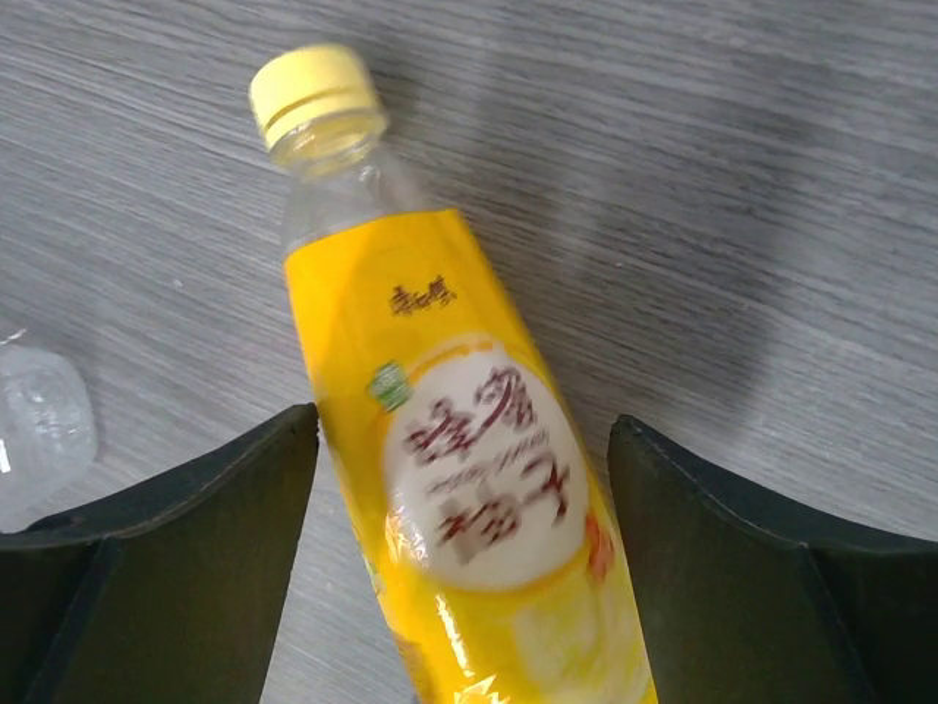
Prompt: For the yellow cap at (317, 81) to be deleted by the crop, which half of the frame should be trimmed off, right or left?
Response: left

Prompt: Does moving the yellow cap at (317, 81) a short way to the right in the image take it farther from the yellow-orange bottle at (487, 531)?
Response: no

